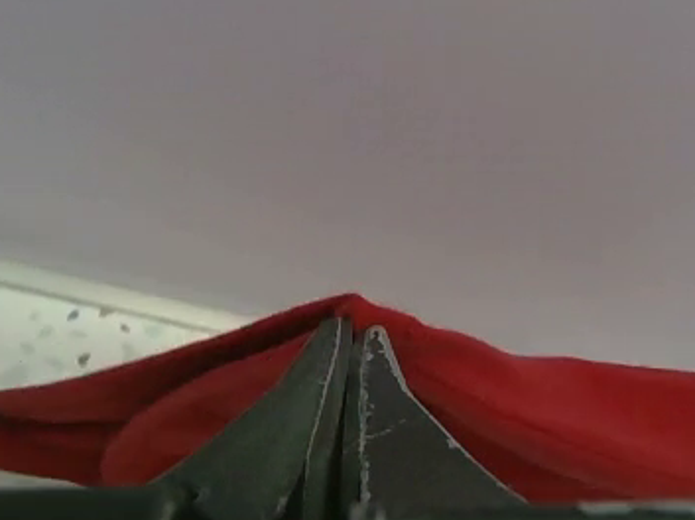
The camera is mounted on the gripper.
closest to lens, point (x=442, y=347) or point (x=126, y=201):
point (x=442, y=347)
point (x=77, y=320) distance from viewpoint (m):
0.653
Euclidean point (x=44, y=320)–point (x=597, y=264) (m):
0.486
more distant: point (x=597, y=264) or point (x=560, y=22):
point (x=597, y=264)
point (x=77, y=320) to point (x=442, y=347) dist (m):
0.537
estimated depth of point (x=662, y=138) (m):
0.582
